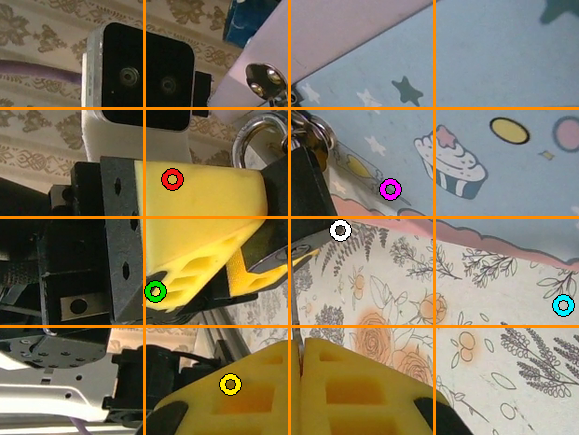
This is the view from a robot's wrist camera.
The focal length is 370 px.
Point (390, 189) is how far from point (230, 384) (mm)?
62
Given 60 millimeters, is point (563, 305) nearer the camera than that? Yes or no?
no
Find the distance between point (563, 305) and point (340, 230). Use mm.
101
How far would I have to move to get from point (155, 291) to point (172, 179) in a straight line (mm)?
36
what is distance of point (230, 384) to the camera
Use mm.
70
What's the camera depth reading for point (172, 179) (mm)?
105
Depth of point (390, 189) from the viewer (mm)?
98
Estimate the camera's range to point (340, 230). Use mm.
99
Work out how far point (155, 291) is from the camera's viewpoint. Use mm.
114
